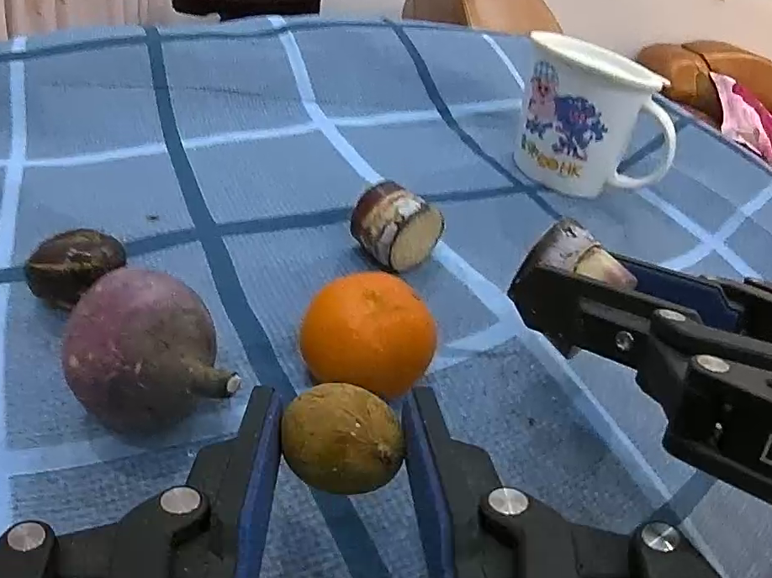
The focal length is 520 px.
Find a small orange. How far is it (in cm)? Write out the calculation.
Pixel: (367, 329)
Edge pixels: (304, 315), (435, 347)
Span in the image = √((435 - 304)² + (347 - 315)²) = 135 px
True span ≈ 4.5 cm
Depth = focal length × true span / span in the image = 520 × 4.5 / 135 = 17.3 cm
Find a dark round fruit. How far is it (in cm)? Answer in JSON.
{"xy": [68, 261], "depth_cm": 18.4}
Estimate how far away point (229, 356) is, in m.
0.190
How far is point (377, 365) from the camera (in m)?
0.162
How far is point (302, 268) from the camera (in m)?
0.234
